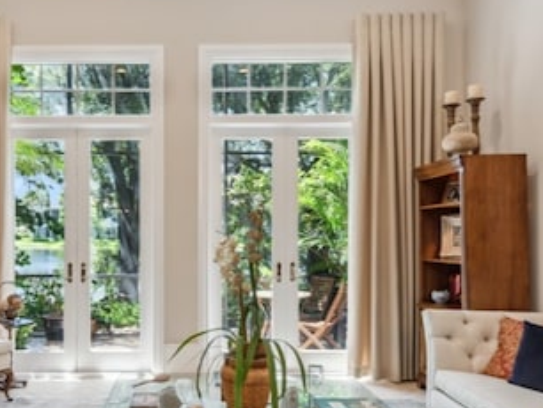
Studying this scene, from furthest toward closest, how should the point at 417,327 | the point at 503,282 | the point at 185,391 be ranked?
1. the point at 417,327
2. the point at 503,282
3. the point at 185,391

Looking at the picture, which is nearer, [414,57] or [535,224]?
[535,224]

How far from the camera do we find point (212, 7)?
16.4 ft

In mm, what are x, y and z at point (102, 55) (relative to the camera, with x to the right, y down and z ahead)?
(-1446, -1253, 4874)

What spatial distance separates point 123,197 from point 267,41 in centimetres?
179

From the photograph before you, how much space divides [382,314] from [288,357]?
33.1 inches

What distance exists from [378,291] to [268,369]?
2568 mm

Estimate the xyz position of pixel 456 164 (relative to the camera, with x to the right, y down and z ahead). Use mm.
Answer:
(1234, -261, 4295)

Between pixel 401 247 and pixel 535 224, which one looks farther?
pixel 401 247

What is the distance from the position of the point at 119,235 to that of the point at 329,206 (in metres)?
1.81

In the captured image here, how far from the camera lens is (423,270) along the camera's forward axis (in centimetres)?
491

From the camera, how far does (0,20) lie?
15.3 ft

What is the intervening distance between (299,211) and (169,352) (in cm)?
163

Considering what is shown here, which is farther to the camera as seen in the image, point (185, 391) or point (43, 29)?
point (43, 29)

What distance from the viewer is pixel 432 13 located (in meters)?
5.24

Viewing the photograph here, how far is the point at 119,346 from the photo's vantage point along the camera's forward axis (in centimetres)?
485

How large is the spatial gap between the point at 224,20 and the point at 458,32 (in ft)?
6.44

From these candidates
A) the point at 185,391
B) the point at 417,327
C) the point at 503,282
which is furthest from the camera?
the point at 417,327

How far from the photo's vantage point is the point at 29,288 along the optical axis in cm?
474

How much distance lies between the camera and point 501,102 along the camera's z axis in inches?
188

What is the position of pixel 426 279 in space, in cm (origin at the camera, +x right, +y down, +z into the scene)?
(120, 61, 490)

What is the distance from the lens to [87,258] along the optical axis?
15.9ft

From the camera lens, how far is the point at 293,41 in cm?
509
